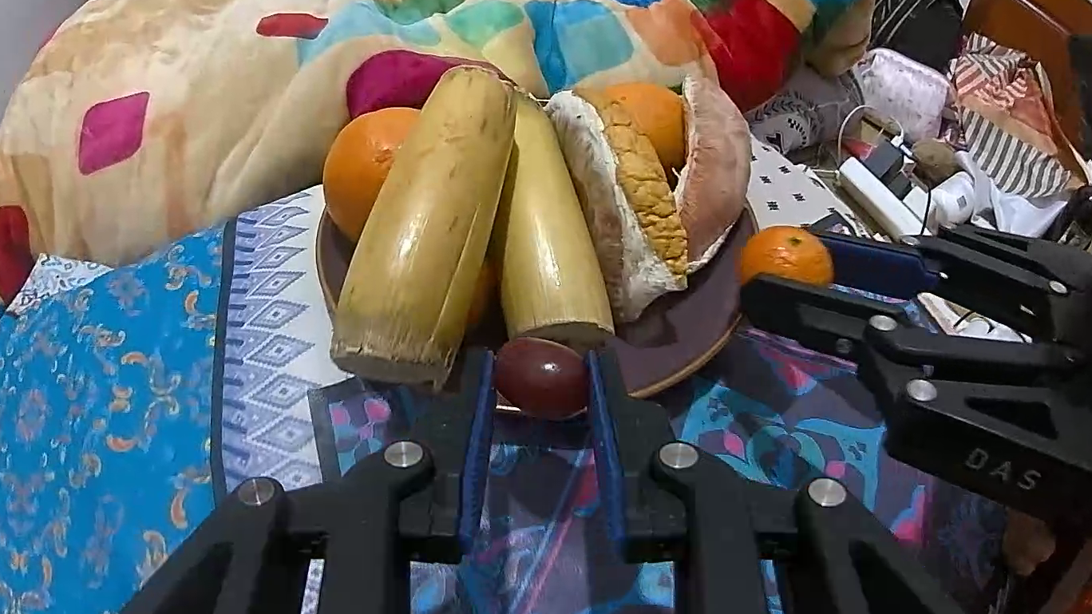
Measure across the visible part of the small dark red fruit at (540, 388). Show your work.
Real span ≈ 2.1 cm
Edges: (539, 419), (544, 337)
Span in pixels = √((544 − 539)² + (419 − 337)²) = 82 px
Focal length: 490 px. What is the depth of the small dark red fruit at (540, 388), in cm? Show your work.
Distance = focal length × real span / span in pixels = 490 × 2.1 / 82 = 12.5 cm
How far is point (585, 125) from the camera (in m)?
0.184
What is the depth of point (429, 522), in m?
0.067
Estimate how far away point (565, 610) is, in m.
0.114
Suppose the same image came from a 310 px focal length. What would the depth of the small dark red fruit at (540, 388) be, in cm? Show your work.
Distance = focal length × real span / span in pixels = 310 × 2.1 / 82 = 7.9 cm
